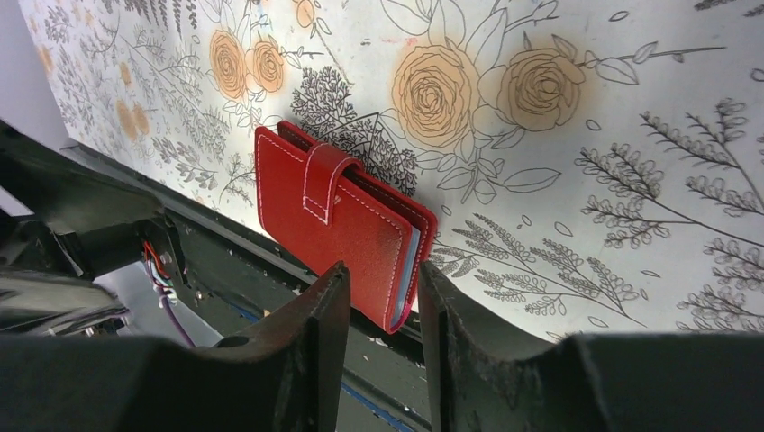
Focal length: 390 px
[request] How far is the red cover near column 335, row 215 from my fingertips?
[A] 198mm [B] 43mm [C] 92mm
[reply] [B]
